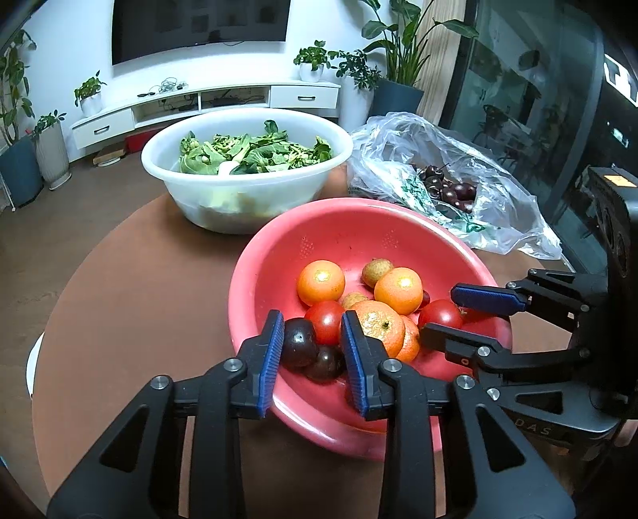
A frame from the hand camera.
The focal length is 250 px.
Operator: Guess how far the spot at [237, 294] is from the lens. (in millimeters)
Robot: About 130 millimeters.
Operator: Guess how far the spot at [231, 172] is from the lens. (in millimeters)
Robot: About 222 millimeters.
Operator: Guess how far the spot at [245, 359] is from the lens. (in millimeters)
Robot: About 84 millimeters.
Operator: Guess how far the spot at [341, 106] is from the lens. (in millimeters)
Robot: About 1797 millimeters.
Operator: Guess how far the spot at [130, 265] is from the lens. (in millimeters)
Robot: About 199 millimeters.
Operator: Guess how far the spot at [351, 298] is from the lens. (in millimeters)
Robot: About 173 millimeters.
